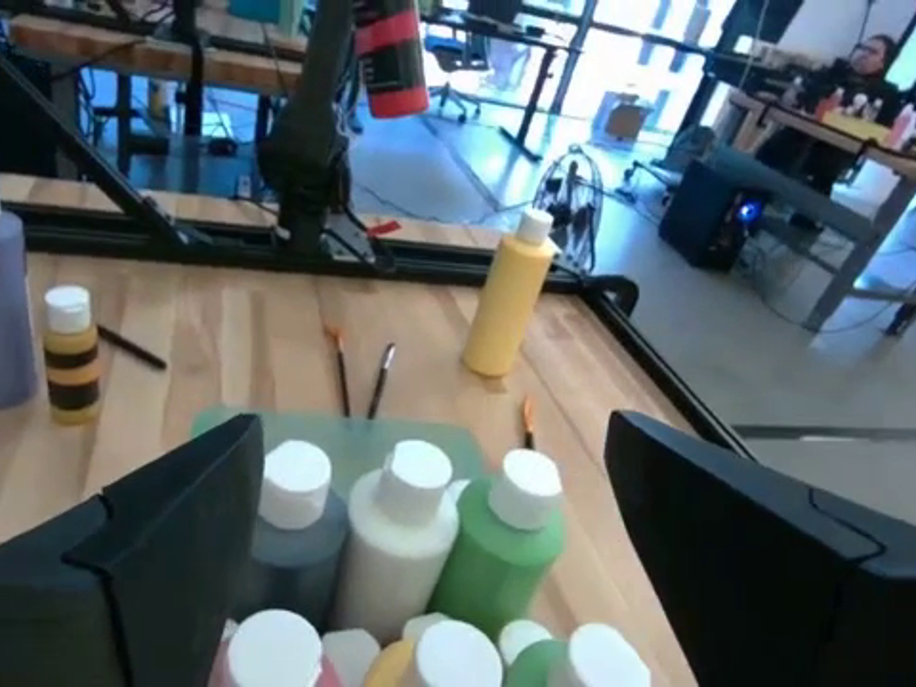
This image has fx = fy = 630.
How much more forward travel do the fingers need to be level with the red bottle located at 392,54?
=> About 0.253 metres.
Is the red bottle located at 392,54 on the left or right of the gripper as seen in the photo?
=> I'd say left.
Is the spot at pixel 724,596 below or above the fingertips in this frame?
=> The spot at pixel 724,596 appears below the fingertips in the frame.
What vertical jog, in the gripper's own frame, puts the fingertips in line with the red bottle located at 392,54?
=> Move 0.080 metres up.
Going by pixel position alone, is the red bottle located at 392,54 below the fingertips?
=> No.
